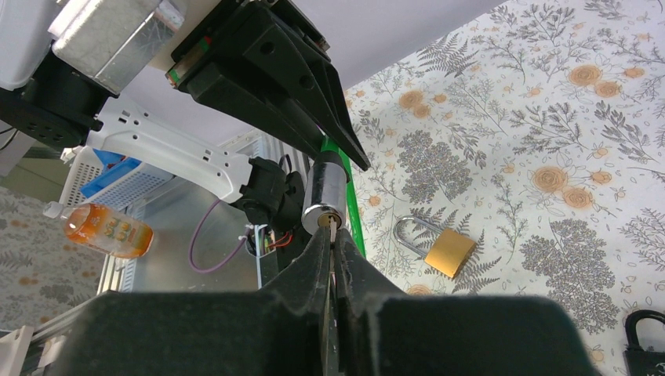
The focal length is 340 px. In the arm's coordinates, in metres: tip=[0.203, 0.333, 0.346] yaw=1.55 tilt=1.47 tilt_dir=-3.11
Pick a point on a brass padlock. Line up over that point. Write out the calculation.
Brass padlock: pixel (446, 256)
Going straight down, the gripper lands at: (465, 345)
Offset right in the image ≈ 0.000 m
Offset up in the image ≈ 0.107 m
Image right, in the arm's axes = (cos(yaw), sin(yaw)) = (cos(1.55), sin(1.55)) = (0.021, 1.000)
Image up, in the arm's axes = (-sin(yaw), cos(yaw)) = (-1.000, 0.021)
Move = offset right × image right + offset up × image up = 0.000 × (0.021, 1.000) + 0.107 × (-1.000, 0.021) = (-0.107, 0.002) m
New position = tip + move = (0.203, 0.333) + (-0.107, 0.002) = (0.096, 0.335) m
Distance to move = √((-0.107)² + 0.002²) = 0.107 m
Lined up before the move (within 0.02 m)? 0.107 ≥ 0.02, so no
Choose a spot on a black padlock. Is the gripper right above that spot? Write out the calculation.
Black padlock: pixel (641, 356)
Going straight down, the gripper lands at: (465, 345)
Offset right in the image ≈ 0.158 m
Offset up in the image ≈ -0.023 m
Image right, in the arm's axes = (cos(yaw), sin(yaw)) = (cos(1.55), sin(1.55)) = (0.021, 1.000)
Image up, in the arm's axes = (-sin(yaw), cos(yaw)) = (-1.000, 0.021)
Move = offset right × image right + offset up × image up = 0.158 × (0.021, 1.000) + (-0.023) × (-1.000, 0.021) = (0.026, 0.158) m
New position = tip + move = (0.203, 0.333) + (0.026, 0.158) = (0.229, 0.491) m
Distance to move = √(0.026² + 0.158²) = 0.160 m
Lined up (within 0.02 m)? 0.160 ≥ 0.02, so no
